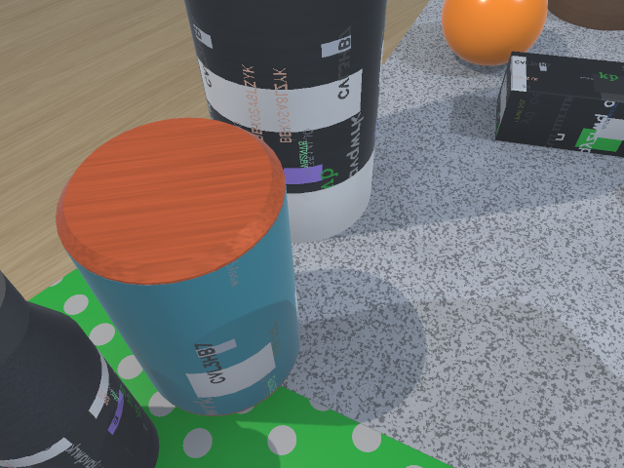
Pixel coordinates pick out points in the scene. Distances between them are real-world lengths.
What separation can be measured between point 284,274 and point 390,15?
2.441 meters

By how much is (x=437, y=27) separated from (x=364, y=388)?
332 mm

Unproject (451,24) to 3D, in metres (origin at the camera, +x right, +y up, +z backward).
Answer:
(0.101, 0.152, -0.367)

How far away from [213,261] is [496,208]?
20.8 cm

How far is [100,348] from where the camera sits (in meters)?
0.248

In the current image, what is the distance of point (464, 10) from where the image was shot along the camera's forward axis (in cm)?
35.4

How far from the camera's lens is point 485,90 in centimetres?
37.5

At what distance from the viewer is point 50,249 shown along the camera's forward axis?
1.512 metres

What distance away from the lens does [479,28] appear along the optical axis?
1.156ft

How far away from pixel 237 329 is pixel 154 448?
79mm

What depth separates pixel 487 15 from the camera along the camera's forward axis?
0.346 metres

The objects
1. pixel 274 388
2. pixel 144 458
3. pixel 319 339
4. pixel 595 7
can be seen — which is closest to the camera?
pixel 144 458

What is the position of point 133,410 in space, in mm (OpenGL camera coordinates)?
(-67, -66, -189)

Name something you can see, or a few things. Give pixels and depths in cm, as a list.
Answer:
- can (190, 258): 14.3 cm

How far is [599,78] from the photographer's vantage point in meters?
0.311

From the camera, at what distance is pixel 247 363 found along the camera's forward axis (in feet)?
0.632

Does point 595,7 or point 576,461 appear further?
point 595,7

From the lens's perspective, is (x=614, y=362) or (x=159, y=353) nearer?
(x=159, y=353)
